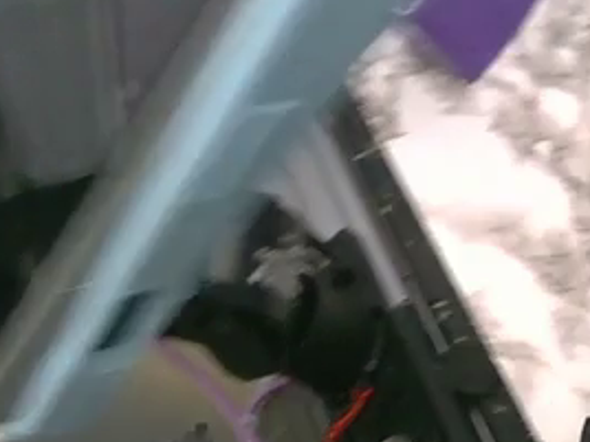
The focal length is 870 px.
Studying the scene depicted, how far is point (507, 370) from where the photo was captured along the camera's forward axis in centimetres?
44.6

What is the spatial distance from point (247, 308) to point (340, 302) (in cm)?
8.0

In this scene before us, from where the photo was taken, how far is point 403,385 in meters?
0.494

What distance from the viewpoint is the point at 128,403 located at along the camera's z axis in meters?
0.728

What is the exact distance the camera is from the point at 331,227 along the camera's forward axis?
634 mm

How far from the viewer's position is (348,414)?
1.672 feet

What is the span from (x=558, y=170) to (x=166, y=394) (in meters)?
0.364

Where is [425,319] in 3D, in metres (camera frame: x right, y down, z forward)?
(0.080, 0.060, 0.519)

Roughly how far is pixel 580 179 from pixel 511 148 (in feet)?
0.208

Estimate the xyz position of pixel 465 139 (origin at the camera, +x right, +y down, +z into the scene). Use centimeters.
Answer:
(11.1, -5.2, 56.1)

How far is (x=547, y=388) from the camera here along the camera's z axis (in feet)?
1.380

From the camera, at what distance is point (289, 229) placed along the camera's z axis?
468mm

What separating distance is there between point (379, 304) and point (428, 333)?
0.041m

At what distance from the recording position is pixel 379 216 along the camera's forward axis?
23.50 inches

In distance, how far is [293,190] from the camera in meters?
0.694

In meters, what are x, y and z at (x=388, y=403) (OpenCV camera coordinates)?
(0.054, 0.107, 0.497)
